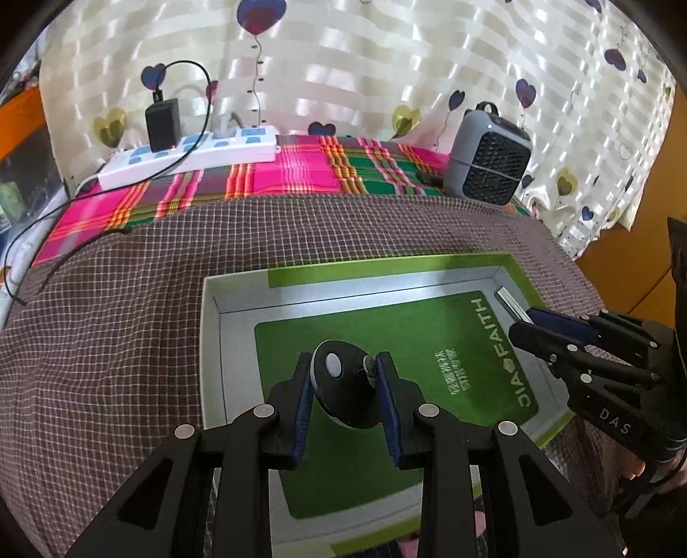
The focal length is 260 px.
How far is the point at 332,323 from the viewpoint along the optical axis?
0.169m

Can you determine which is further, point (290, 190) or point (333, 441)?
point (290, 190)

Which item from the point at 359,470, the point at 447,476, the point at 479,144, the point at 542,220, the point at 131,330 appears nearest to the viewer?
the point at 447,476

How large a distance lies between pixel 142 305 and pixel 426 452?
0.190 metres

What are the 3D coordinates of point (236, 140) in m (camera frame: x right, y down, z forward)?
(-0.134, -0.191, 0.276)

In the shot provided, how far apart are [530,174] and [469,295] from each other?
521 millimetres

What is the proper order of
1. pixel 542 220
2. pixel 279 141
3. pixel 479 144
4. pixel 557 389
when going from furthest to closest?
pixel 542 220
pixel 279 141
pixel 479 144
pixel 557 389

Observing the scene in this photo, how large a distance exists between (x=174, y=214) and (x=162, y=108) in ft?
0.563

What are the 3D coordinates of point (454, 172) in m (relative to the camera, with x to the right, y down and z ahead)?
(0.139, -0.148, 0.285)

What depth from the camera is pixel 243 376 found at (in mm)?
137

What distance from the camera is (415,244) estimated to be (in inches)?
9.38

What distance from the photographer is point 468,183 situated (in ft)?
0.923

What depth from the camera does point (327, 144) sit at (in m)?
0.357

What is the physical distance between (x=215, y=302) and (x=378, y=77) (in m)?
0.389

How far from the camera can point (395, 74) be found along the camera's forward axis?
300mm

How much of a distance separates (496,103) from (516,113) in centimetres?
5.5

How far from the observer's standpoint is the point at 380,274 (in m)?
0.173

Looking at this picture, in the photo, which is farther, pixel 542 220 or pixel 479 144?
pixel 542 220

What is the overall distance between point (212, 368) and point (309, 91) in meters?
0.386

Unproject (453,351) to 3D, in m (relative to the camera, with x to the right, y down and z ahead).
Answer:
(0.077, 0.042, 0.170)

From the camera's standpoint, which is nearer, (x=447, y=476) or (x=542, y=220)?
(x=447, y=476)

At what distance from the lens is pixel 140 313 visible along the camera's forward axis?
0.144 m

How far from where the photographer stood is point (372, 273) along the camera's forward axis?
17.0cm
